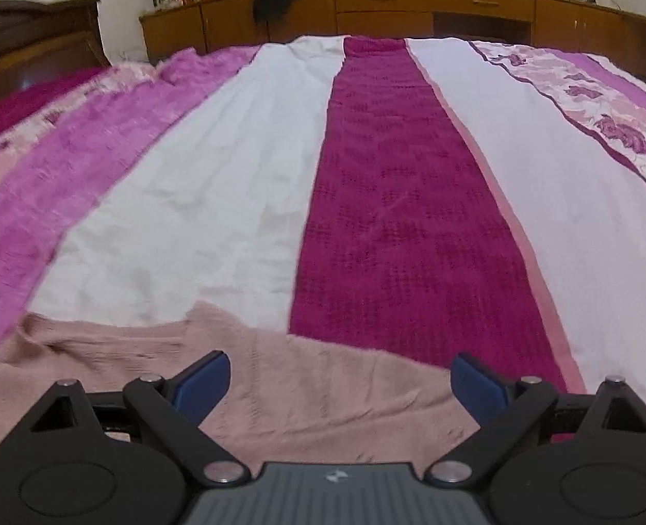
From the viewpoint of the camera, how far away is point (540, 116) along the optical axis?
0.498 metres

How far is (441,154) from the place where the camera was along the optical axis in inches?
16.53

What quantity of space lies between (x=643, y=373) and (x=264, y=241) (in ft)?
1.033

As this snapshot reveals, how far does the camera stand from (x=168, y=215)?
1.273ft

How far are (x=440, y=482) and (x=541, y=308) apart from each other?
0.229 metres

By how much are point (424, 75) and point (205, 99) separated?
461 millimetres

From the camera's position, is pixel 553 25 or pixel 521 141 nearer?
pixel 521 141

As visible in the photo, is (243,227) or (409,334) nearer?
(409,334)

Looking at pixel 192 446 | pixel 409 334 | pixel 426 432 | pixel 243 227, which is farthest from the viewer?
pixel 243 227

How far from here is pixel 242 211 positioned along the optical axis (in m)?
0.375

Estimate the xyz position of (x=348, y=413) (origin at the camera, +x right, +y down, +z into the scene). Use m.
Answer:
(0.014, 0.082, 0.199)

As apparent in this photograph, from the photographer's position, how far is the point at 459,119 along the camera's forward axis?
1.643ft

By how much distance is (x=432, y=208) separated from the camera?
342 millimetres

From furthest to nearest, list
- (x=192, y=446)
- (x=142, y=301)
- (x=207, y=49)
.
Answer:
(x=207, y=49), (x=142, y=301), (x=192, y=446)

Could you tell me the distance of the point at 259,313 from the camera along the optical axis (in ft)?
0.895

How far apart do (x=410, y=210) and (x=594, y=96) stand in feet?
1.944

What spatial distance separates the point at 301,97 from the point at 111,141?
0.366 m

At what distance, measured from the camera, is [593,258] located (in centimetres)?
26.5

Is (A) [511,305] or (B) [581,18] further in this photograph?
(B) [581,18]

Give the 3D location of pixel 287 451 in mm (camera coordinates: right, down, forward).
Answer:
(-20, 99, 186)

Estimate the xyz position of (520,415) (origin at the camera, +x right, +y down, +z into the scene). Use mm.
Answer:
(42, 32, 70)

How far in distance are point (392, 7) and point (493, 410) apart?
2.278 m

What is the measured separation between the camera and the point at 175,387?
93mm
